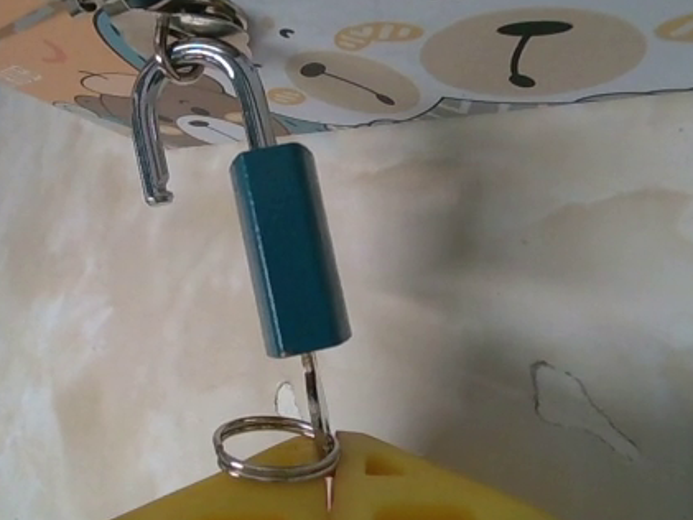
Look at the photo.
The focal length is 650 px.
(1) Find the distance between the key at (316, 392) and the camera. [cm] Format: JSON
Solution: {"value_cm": 9}
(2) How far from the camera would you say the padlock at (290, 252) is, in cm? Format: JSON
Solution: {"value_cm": 7}
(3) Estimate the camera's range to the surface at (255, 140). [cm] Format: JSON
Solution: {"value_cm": 8}
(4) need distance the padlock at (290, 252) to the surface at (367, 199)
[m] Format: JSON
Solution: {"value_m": 0.05}
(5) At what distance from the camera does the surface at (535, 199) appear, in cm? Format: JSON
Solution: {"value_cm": 10}
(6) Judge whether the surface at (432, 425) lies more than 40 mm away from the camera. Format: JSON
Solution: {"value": true}
